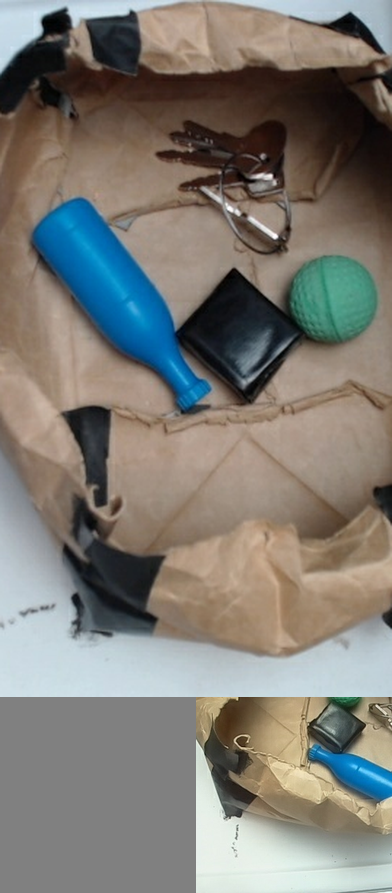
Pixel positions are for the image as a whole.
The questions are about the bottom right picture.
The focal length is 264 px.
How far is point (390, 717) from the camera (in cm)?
29.3
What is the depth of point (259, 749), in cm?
29.9
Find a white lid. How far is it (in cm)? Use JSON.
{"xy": [336, 857], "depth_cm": 28.8}
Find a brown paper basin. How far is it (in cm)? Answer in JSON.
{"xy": [336, 797], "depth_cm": 17.7}
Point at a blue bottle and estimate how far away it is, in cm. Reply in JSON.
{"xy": [358, 772], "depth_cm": 27.1}
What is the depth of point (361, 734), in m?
0.299
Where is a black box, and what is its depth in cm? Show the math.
Location: (336, 725)
Edge pixels: (319, 714), (352, 742)
Size in pixels = √((352 - 319)² + (742 - 714)²) = 43 px
Actual size ≈ 4.6 cm
Distance = focal length × actual size / size in pixels = 264 × 4.6 / 43 = 28.2 cm
